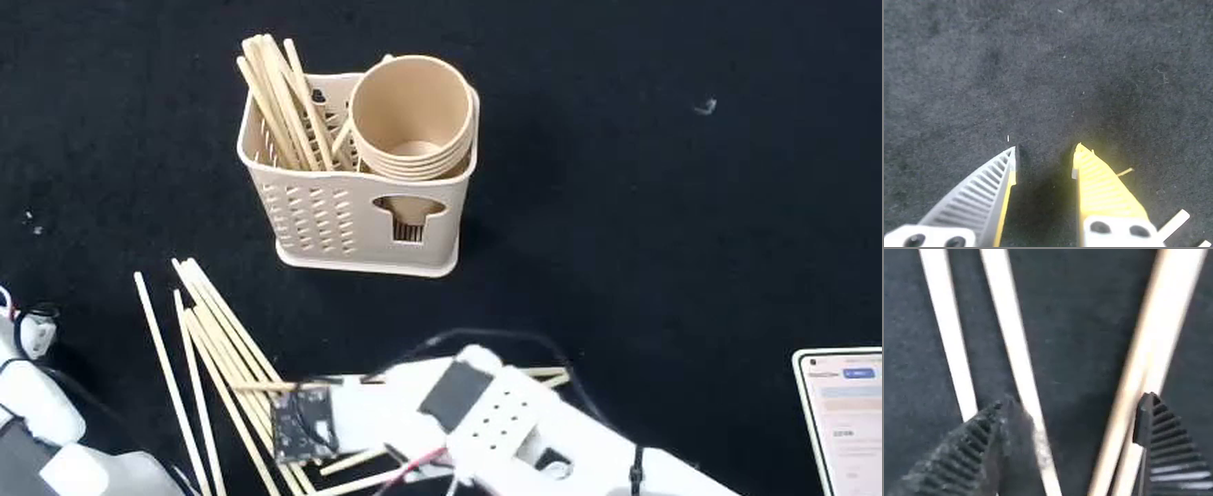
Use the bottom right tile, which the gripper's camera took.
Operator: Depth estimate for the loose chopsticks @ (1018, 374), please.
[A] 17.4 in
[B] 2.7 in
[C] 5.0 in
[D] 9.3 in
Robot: [C]
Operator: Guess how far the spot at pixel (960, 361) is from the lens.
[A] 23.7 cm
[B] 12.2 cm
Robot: [B]
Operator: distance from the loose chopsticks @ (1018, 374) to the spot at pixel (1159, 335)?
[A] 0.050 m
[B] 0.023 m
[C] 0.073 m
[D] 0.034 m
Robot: [A]
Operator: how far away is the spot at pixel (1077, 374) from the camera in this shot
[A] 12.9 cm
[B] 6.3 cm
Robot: [A]
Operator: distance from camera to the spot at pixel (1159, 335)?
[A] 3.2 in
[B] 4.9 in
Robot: [B]
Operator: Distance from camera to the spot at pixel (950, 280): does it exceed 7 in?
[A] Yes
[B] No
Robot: [B]
